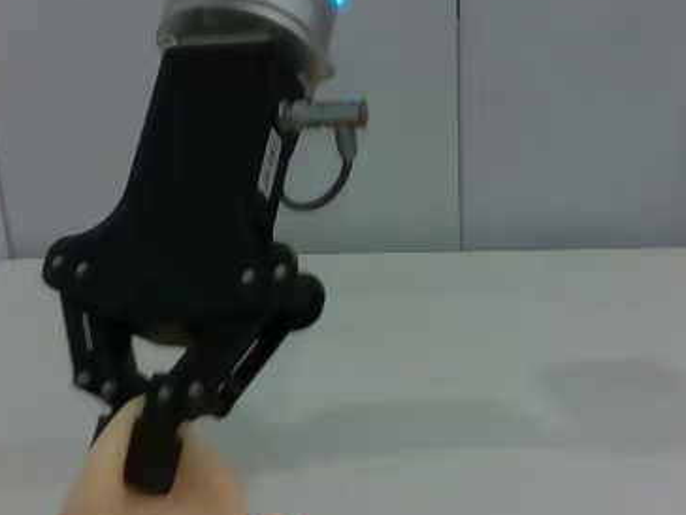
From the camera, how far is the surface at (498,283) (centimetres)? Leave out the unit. 86
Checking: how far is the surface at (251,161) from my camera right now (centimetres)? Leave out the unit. 36
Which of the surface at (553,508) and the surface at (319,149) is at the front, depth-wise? surface at (553,508)
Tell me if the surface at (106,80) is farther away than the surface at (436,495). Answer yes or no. yes
